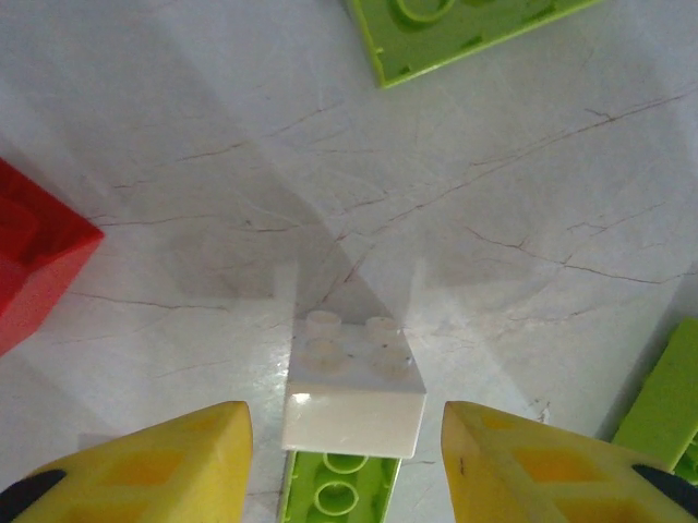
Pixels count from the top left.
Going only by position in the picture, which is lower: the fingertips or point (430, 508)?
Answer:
Point (430, 508)
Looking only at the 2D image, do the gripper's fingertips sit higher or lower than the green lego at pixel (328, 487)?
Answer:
Higher
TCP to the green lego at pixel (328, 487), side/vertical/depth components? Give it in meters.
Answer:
Left 0.005 m, down 0.045 m, forward 0.018 m
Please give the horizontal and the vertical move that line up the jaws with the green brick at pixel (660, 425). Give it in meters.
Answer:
Right 0.090 m, down 0.023 m
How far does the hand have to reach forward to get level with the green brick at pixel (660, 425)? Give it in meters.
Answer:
0.020 m
